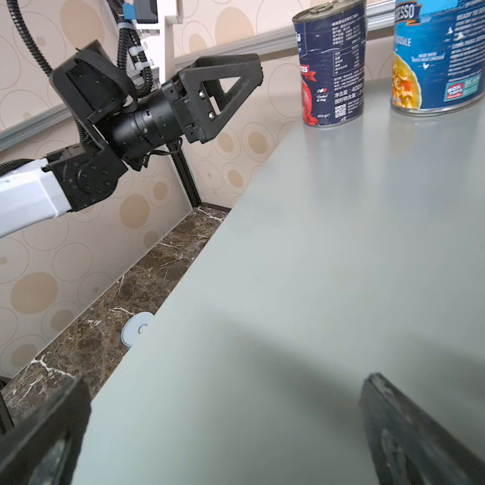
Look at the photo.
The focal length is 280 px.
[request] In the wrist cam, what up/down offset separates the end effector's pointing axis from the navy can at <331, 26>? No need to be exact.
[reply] up 0.13 m
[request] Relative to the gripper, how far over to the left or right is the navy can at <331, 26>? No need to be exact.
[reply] right 0.11 m
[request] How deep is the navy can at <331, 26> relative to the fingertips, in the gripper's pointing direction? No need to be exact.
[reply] about 0.27 m
